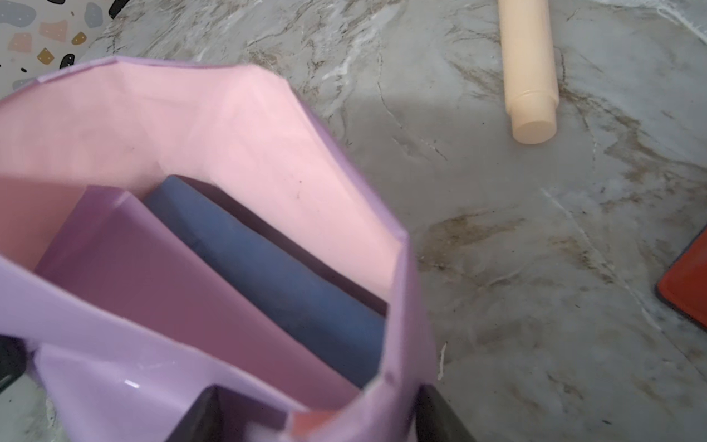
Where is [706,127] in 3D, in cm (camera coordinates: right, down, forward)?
(20.6, -5.3, 23.8)

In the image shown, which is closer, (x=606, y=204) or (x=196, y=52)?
(x=606, y=204)

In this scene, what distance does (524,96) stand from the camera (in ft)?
0.818

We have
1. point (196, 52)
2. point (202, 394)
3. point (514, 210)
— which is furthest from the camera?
point (196, 52)

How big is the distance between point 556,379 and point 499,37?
0.799 ft

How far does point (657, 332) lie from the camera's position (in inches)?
7.90

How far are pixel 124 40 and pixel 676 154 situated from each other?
0.636 metres

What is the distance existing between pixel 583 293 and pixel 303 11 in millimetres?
374

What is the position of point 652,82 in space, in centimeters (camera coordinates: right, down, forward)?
(19.4, -8.7, 25.9)

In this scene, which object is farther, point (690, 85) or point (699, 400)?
point (690, 85)

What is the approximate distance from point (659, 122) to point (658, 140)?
13 mm

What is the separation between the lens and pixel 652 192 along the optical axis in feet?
0.752

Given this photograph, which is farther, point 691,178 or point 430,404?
point 691,178

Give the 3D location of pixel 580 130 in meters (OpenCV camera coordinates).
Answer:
(0.147, -0.057, 0.257)

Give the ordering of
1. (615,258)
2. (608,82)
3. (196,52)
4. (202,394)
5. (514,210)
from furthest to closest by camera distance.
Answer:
(196,52) → (608,82) → (514,210) → (615,258) → (202,394)

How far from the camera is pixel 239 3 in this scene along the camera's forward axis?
0.463 meters

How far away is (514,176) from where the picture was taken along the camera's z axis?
25.5 cm

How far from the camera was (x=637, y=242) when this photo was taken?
0.721ft

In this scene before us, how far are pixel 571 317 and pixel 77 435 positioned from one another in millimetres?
222

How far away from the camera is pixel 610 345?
0.203 meters

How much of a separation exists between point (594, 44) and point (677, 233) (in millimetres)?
144

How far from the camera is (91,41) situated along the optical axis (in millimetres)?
593

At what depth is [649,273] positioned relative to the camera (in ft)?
0.696
